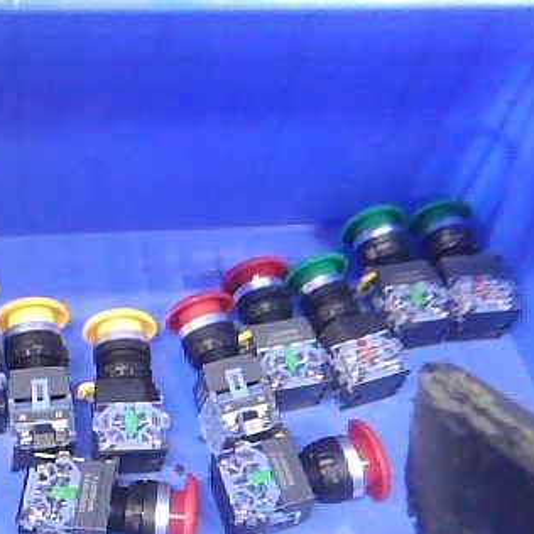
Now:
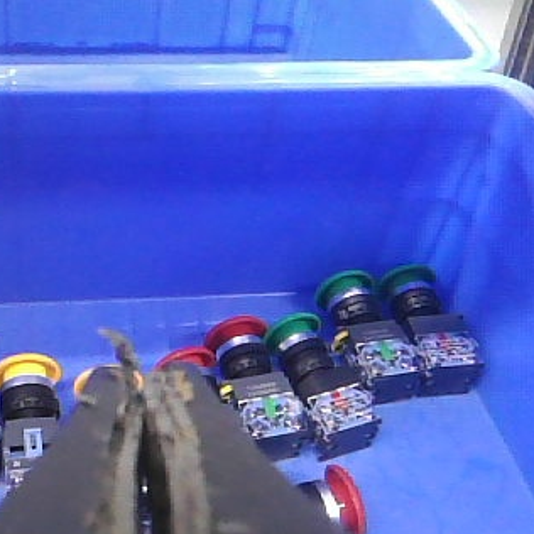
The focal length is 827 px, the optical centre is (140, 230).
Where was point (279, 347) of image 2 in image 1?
[302, 290]
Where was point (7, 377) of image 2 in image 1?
[12, 322]
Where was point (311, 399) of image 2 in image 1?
[335, 348]
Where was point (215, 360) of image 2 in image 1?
[233, 304]
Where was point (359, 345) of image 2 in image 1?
[387, 288]
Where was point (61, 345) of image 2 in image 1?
[69, 284]
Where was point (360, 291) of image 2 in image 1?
[391, 228]
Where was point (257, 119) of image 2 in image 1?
[289, 41]
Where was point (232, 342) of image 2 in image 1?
[251, 284]
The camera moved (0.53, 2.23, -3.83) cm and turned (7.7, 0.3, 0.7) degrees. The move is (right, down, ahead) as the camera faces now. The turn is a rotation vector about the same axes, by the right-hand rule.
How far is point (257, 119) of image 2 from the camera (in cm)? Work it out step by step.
Match in image 1: (289, 41)
Lens distortion: small
With the camera's turn undone = (289, 41) rotated by (-7.7, -0.3, -0.7) degrees = (280, 154)
Shift in y = 154 - 119 = 35 px
Pixels from centre = 154 - 230 = -76 px
Depth = (focal length × move down - pixels from centre × move ahead) / shift = (827 × 2.23 - (-76) × (-3.83)) / 35 = (1844.21 - 291.08) / 35 = 1553.13 / 35 = 44.4 cm
